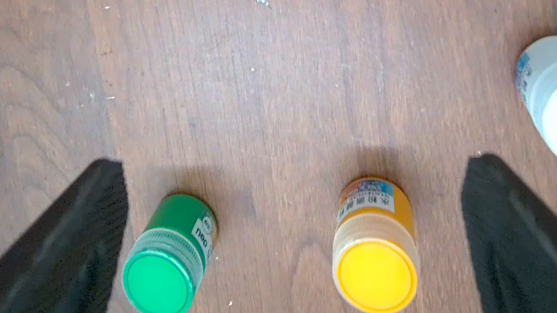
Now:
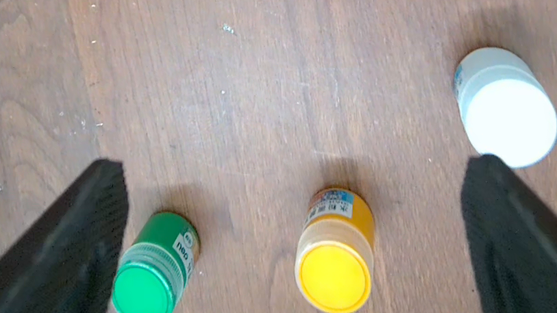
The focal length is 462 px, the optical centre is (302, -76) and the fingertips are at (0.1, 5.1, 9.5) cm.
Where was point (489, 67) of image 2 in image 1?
out of view
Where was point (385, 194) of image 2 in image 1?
[426, 186]
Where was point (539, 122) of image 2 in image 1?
out of view
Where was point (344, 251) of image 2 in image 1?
[389, 249]
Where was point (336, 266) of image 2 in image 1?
[379, 265]
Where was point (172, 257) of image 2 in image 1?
[191, 244]
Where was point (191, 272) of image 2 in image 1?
[209, 259]
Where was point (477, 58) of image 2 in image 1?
[547, 47]
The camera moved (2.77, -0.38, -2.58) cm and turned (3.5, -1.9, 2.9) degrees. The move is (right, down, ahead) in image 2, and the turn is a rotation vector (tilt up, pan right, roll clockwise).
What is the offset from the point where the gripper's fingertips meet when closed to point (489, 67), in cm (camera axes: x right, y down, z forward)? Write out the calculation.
Same point in image 1: out of view, so can't triangulate
Estimated depth ≈ 18.4 cm
Right of the camera ≈ 7.5 cm
Down from the camera ≈ 5.3 cm
Offset = (right, down, depth) - fingertips = (7.5, 5.3, 18.4) - (0.1, 5.1, 9.5) = (7.4, 0.2, 8.9) cm
Between the fingers? no
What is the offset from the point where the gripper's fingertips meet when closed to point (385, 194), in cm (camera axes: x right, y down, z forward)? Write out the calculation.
Same point in image 1: (426, 186)
Lens distortion: small
Without the rotation = (426, 186) rotated by (-3.5, 1.9, -2.9) degrees = (462, 220)
Shift in x = 462 - 385 = 77 px
Pixels from centre = 462 - 302 = 160 px
Depth = (focal length * move right - pixels from centre * move ahead) / shift = (462 * 2.77 - 160 * (-2.58)) / 77 = (1279.74 - (-412.8)) / 77 = 1692.54 / 77 = 22.0 cm
Right of the camera ≈ 4.0 cm
Down from the camera ≈ 12.1 cm
Offset = (right, down, depth) - fingertips = (4.0, 12.1, 22.0) - (0.1, 5.1, 9.5) = (3.9, 7.0, 12.5) cm
Between the fingers? no
